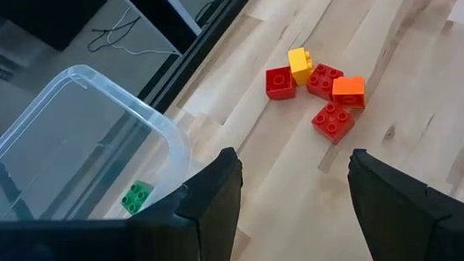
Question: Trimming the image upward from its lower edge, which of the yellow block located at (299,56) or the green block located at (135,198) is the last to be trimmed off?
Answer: the yellow block

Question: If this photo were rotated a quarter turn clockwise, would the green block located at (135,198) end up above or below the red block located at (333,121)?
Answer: above

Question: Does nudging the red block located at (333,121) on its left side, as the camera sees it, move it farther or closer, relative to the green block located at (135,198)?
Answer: farther

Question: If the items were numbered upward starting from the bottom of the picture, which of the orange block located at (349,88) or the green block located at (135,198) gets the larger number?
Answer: the orange block

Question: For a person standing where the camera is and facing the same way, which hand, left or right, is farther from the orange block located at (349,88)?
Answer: left

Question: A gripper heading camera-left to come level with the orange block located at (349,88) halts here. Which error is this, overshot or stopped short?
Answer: overshot

